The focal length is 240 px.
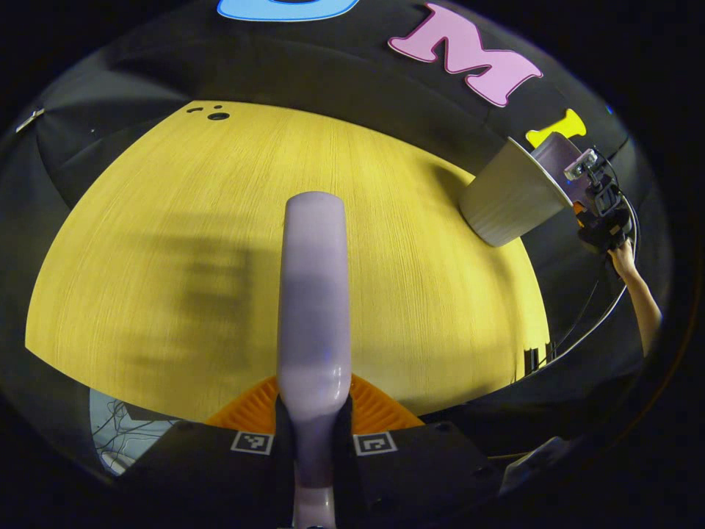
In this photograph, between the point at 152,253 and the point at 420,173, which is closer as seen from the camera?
the point at 152,253

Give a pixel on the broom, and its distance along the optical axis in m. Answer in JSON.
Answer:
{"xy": [313, 294], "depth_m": 0.114}

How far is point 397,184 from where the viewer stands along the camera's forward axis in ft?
1.554

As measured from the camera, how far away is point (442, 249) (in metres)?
0.428

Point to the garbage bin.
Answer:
[506,198]

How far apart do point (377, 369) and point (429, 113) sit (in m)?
0.676

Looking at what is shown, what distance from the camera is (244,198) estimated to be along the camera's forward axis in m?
0.304

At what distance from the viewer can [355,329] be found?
281 millimetres

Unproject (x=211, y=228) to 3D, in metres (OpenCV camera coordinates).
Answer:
(-0.180, -0.056, 0.262)

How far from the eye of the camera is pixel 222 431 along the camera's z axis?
57 mm

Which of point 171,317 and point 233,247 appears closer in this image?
point 171,317

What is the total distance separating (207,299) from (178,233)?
0.367 ft

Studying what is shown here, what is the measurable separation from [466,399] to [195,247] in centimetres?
48.5

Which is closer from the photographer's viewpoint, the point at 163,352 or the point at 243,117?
the point at 163,352

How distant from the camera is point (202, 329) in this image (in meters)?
0.203

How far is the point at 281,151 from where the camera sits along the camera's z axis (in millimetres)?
390

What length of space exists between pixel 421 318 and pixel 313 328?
0.856 ft

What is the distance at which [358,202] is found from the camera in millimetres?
393

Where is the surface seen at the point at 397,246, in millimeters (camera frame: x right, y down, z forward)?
(74, -33, 378)

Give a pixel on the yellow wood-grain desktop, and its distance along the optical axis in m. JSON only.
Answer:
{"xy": [194, 242], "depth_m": 0.242}
